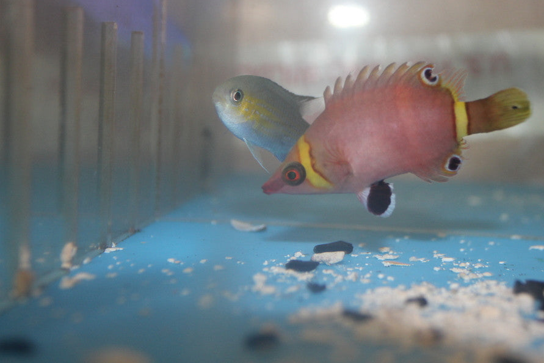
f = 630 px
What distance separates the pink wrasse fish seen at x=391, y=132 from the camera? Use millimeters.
156mm
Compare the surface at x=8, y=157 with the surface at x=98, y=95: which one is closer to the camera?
The surface at x=8, y=157
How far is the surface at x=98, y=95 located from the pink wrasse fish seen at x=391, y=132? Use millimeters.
83mm
